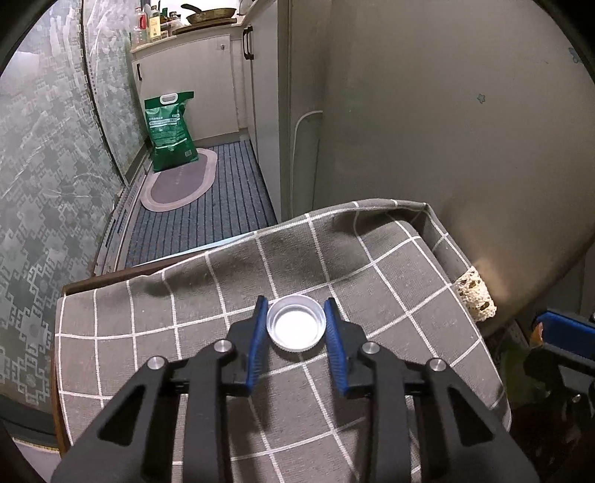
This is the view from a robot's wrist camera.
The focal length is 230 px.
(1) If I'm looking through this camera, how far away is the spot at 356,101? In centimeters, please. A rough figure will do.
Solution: 25 cm.
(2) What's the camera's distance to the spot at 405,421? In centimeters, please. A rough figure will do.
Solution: 4 cm.
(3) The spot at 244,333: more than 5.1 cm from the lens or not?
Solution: Yep.
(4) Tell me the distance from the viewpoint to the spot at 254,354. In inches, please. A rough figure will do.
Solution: 3 in.
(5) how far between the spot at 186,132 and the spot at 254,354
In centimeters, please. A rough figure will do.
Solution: 127 cm.
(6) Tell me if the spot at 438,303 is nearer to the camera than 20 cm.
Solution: Yep.
